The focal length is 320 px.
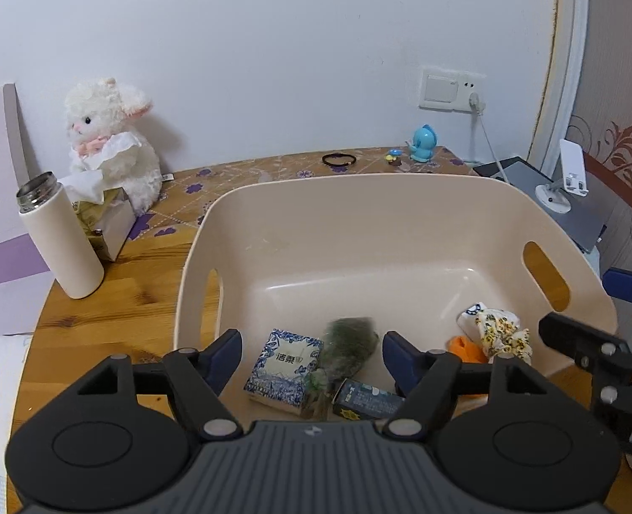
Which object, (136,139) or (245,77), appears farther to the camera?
(245,77)

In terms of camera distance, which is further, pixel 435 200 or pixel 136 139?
pixel 136 139

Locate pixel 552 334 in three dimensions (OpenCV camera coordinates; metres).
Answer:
(0.116, 0.038, 0.119)

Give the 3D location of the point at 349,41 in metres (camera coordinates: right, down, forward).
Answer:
(0.061, -0.388, 0.468)

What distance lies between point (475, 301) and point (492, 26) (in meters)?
0.608

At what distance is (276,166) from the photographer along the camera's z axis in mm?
559

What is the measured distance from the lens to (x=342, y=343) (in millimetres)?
252

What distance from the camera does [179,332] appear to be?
159 mm

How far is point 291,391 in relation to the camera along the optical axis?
8.94 inches

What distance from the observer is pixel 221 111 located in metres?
0.507

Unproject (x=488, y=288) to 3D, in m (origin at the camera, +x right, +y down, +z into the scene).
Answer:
(0.199, 0.036, 0.325)

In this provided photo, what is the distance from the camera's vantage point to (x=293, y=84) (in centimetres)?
50.5

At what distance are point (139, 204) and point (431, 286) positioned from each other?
1.435ft

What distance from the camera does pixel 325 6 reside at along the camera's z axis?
0.414 m

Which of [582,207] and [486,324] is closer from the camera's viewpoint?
[486,324]

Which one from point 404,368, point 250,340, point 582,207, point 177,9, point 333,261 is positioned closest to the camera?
point 404,368

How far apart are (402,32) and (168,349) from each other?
632 mm

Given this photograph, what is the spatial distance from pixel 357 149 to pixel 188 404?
2.020 feet

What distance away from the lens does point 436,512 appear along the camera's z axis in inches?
1.38

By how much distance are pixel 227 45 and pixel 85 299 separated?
0.448 metres

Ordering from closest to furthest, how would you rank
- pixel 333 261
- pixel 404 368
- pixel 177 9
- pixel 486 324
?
pixel 404 368 → pixel 486 324 → pixel 333 261 → pixel 177 9

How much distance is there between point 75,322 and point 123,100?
327mm

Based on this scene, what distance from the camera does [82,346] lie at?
0.273m
